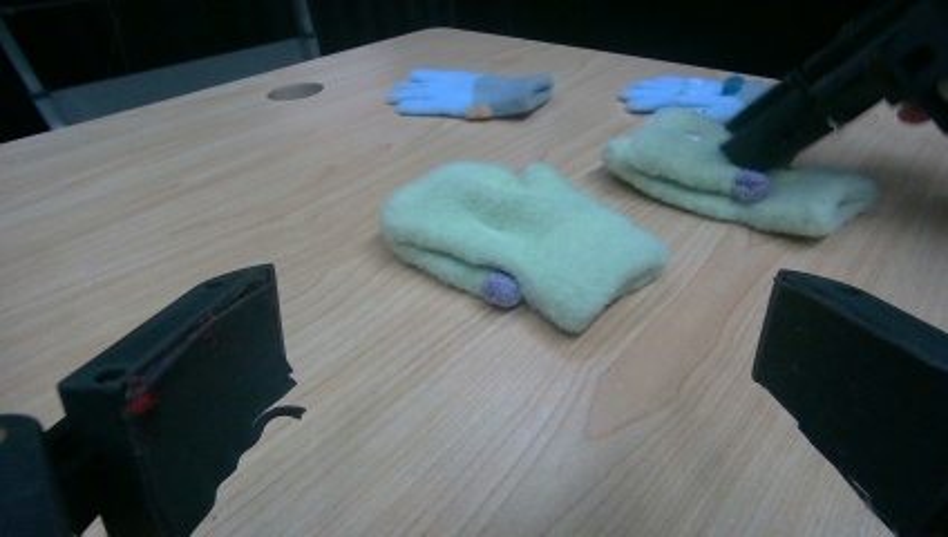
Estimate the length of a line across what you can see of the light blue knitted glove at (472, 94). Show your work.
True span ≈ 12.8 cm
Endpoints: (392, 90), (549, 98)
Span in pixels = √((549 − 392)² + (98 − 90)²) = 157 px
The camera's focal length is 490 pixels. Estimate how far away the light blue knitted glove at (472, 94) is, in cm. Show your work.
Distance = focal length × true span ÷ span in pixels = 490 × 12.8 ÷ 157 = 39.9 cm
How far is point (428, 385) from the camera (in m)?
0.16
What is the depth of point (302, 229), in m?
0.24
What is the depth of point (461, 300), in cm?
19.5
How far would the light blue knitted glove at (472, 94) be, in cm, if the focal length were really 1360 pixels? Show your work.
Distance = focal length × true span ÷ span in pixels = 1360 × 12.8 ÷ 157 = 110.9 cm
